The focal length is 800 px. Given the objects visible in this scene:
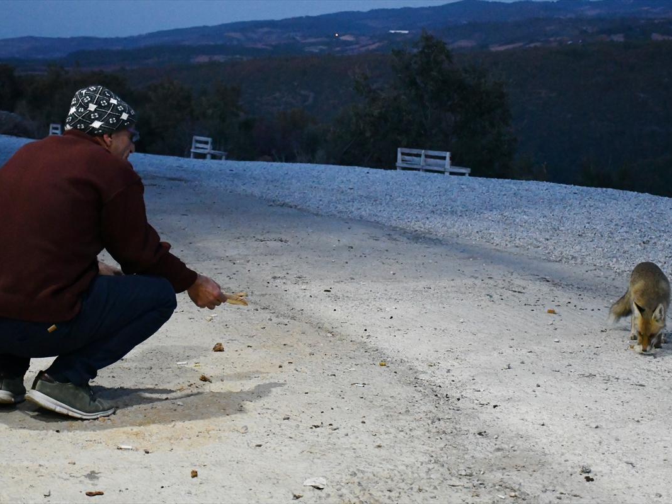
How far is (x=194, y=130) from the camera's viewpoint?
124ft

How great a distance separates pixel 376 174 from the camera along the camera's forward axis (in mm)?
15831

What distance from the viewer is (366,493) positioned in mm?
3273

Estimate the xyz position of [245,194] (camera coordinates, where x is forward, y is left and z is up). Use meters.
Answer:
(12.85, 1.46, 0.93)

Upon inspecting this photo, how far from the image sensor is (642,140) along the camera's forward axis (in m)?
55.7

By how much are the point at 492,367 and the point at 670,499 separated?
172cm

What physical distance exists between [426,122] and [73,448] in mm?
30529

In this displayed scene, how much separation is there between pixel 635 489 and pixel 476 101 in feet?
99.7

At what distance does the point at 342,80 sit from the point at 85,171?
234 feet

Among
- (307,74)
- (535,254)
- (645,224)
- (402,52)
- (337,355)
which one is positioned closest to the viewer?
(337,355)

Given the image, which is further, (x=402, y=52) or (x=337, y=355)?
(x=402, y=52)

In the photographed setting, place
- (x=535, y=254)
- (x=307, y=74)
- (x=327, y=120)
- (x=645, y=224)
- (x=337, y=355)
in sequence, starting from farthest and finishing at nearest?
(x=307, y=74)
(x=327, y=120)
(x=645, y=224)
(x=535, y=254)
(x=337, y=355)

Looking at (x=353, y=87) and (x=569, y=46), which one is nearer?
(x=353, y=87)

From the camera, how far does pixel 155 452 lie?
11.6 ft

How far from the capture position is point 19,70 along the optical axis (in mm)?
49420

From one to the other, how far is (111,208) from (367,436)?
1.60m

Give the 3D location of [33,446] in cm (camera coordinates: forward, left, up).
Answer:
(353, 134, -87)

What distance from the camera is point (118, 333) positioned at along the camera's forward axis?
3695 millimetres

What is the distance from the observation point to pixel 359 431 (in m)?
3.91

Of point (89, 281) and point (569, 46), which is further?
point (569, 46)

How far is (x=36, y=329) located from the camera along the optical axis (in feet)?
11.3

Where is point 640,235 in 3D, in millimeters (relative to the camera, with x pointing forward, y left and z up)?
(10510, -3987, 210)

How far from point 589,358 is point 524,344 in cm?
44
